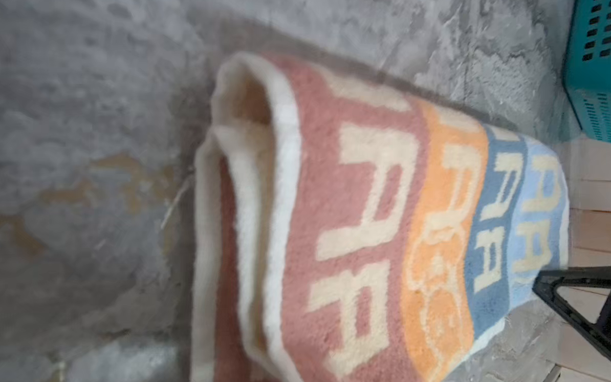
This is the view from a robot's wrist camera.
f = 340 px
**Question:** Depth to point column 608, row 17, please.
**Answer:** About 311 millimetres.

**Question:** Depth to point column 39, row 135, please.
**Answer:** About 72 millimetres.

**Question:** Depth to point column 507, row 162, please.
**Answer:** About 187 millimetres.

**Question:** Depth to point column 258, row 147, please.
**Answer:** About 86 millimetres.

